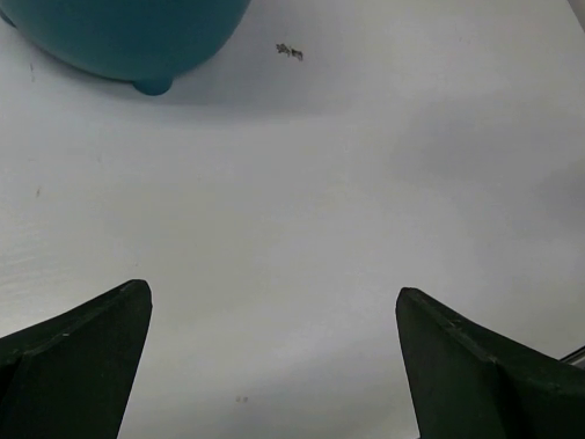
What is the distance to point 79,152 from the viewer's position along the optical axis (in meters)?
0.346

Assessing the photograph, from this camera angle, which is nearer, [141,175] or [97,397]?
[97,397]

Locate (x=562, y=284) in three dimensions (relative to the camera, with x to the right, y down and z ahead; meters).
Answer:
(0.301, 0.072, 0.502)

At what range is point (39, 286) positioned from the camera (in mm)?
303

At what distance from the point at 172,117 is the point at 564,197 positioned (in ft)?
1.550

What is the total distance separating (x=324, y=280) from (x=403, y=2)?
38.1cm

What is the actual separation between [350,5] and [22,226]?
1.362ft

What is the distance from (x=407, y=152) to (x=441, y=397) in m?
0.403

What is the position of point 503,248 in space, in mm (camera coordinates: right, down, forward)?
(226, 31, 485)

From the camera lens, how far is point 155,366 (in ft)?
1.025

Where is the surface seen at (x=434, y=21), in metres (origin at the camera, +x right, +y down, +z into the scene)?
(0.179, -0.248, 0.581)

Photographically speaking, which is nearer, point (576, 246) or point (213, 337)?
point (213, 337)

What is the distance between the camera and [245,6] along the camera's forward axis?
356mm

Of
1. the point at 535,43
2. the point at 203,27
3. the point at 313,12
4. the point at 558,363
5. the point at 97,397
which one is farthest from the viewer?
the point at 535,43

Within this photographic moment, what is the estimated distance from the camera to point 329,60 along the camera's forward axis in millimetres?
483

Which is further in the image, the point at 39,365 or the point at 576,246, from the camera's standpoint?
the point at 576,246

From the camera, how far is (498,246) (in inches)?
19.04

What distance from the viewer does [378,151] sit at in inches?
18.31

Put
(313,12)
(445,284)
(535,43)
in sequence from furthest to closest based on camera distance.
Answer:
(535,43) → (313,12) → (445,284)

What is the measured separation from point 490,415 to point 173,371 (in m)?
0.277

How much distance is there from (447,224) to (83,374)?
1.377ft

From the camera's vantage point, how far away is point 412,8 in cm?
57.2

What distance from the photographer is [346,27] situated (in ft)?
1.685
